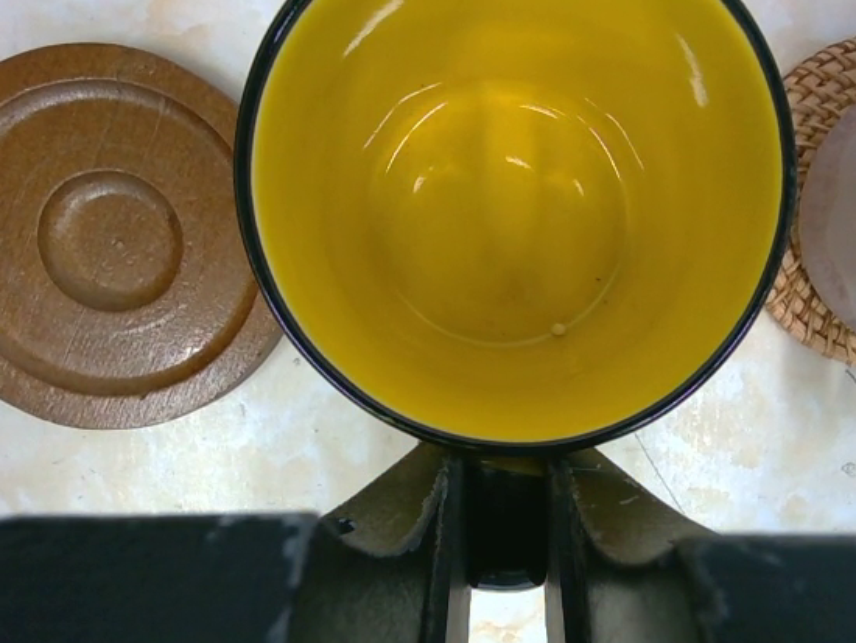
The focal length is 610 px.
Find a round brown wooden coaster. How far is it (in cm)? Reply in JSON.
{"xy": [117, 240], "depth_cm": 17.6}
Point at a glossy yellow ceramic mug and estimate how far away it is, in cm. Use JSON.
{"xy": [514, 193], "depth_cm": 15.8}
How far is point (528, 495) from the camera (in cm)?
10.8
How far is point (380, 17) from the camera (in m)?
0.10
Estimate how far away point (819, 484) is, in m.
0.20
